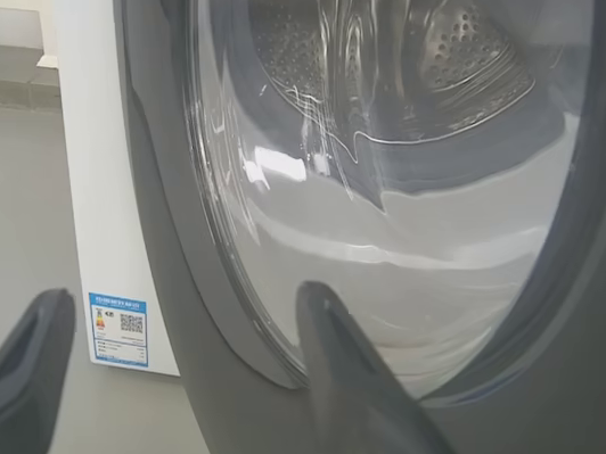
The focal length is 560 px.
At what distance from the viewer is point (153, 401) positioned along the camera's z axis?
62.7 centimetres

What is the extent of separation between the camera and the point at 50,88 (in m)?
1.034

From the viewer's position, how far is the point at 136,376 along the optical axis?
0.648 m

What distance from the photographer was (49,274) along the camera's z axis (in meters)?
0.742

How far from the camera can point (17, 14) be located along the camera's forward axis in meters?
1.122

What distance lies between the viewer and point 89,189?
49.1cm

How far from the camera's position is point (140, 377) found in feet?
2.130
